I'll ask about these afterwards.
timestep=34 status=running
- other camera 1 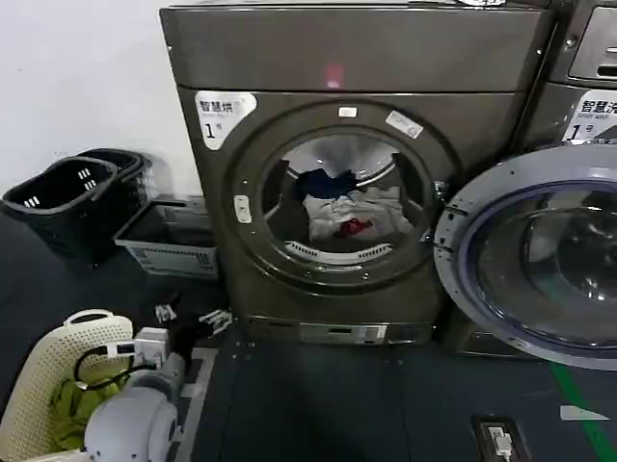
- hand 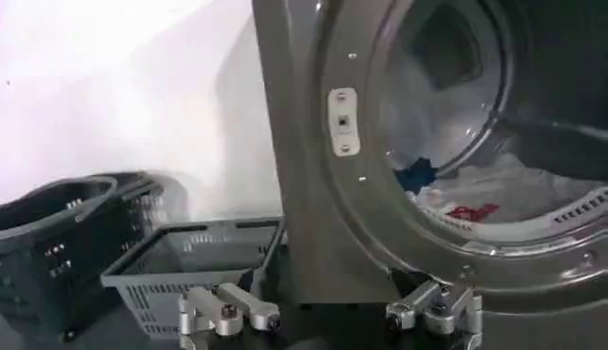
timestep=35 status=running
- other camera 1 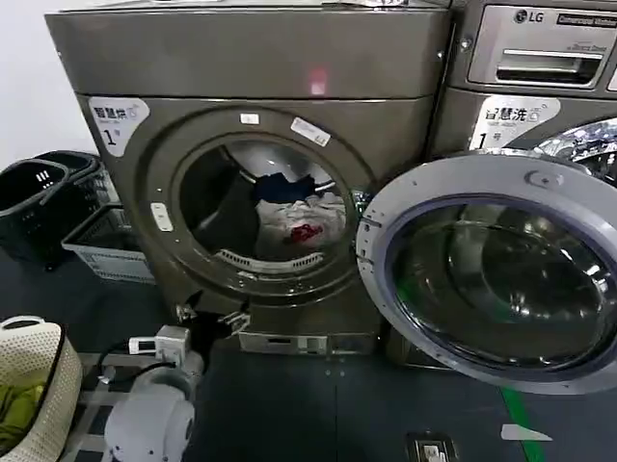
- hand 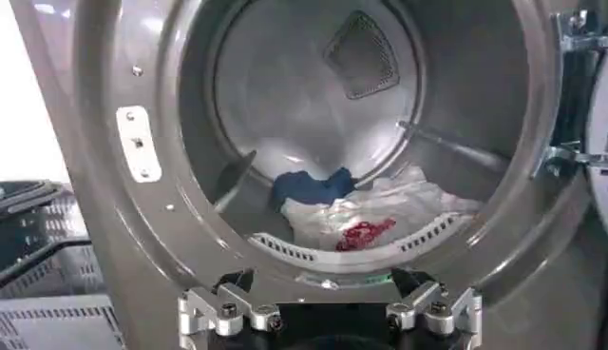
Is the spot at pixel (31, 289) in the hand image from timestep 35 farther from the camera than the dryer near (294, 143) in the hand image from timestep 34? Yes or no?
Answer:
Yes
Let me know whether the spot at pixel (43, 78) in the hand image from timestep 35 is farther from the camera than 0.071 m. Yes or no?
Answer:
No
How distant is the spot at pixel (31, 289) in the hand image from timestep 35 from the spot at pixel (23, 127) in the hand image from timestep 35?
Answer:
0.061 m
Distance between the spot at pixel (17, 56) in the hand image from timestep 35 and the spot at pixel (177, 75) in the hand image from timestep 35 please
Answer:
0.110 m
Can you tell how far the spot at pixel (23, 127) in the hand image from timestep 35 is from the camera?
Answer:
0.113 m
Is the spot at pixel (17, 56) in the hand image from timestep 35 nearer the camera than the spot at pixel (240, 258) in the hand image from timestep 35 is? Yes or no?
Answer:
No
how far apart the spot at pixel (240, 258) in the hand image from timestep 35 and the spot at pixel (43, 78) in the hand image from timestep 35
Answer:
0.032 m
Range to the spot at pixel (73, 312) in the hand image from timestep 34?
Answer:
0.100 m
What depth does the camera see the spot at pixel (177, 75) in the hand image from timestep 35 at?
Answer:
0.037 m
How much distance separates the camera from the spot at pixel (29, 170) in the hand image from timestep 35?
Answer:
0.119 m
